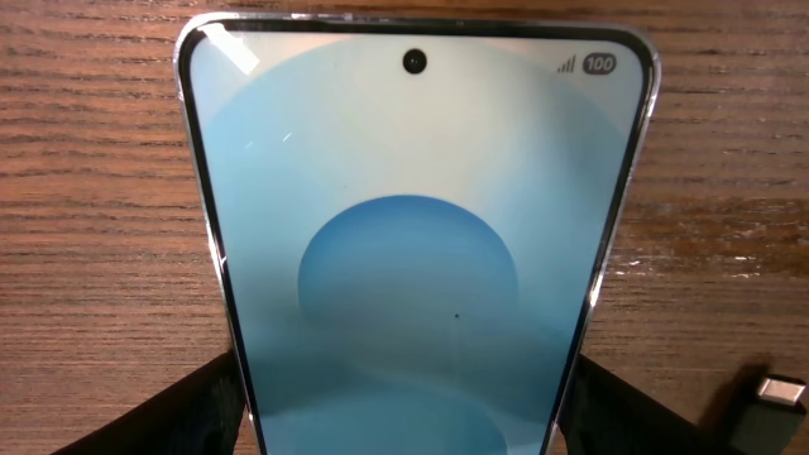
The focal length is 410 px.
In the camera on the hand, the phone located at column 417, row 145 is how much up or down from the gripper center line? Tell me briefly.
A correction of 0.056 m up.
How much lateral travel brings the tool tip in line with the phone? Tell me briefly.
Roughly 0.003 m to the right for the phone.
Give me the depth of the phone. Tell me briefly.
The phone sits about 0.063 m away.
